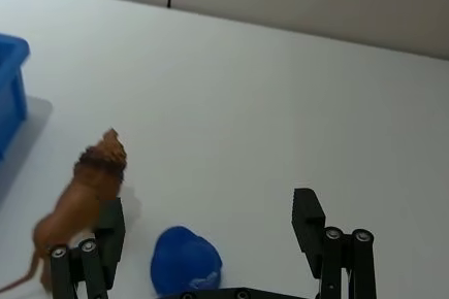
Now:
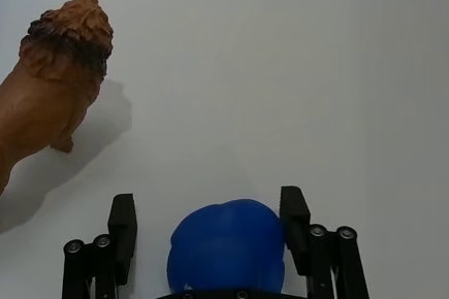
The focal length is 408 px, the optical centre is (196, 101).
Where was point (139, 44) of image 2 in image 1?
[144, 161]
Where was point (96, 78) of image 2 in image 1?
[118, 182]
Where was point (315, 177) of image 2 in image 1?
[268, 240]
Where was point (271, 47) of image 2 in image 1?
[234, 155]
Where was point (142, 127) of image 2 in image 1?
[149, 215]
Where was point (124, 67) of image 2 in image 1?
[134, 177]
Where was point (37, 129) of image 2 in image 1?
[86, 215]
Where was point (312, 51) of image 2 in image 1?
[262, 154]
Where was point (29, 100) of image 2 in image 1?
[81, 198]
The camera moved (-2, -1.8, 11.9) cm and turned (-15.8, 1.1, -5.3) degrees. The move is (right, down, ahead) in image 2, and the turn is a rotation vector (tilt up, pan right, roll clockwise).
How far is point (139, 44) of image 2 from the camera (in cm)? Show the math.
In image 1: (144, 161)
Lens distortion: small
Corrected for the turn = (144, 161) rotated by (15.8, -1.1, 5.3) degrees = (136, 42)
Parallax in x = 136 − 139 = -3 px, too small to triangulate
Estimated depth ≈ 23.9 cm
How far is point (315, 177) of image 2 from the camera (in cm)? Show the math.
In image 1: (268, 240)
Lens distortion: small
Corrected for the turn = (268, 240) rotated by (15.8, -1.1, 5.3) degrees = (249, 128)
Parallax in x = 249 − 315 = -66 px
Pixels from centre = 249 − 196 = 53 px
Depth = (focal length × move right − pixels from centre × move ahead) / parallax = (408 × (-2) − 53 × 11.9) / (-66) = (-816 − 630.7) / (-66) = -1446.7 / (-66) = 21.9 cm
